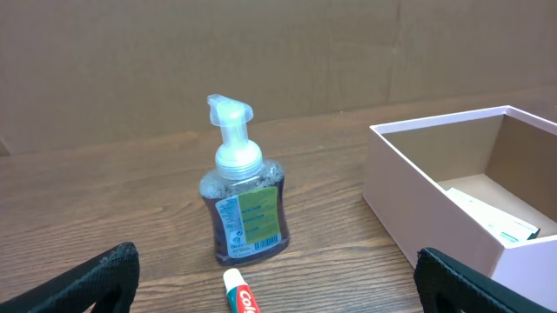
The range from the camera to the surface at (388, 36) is 0.58 m.
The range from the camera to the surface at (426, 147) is 0.36 m.
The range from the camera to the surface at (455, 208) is 0.21 m.
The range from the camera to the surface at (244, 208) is 0.26 m.
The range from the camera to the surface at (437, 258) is 0.08 m.
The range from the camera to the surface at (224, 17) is 0.51 m.
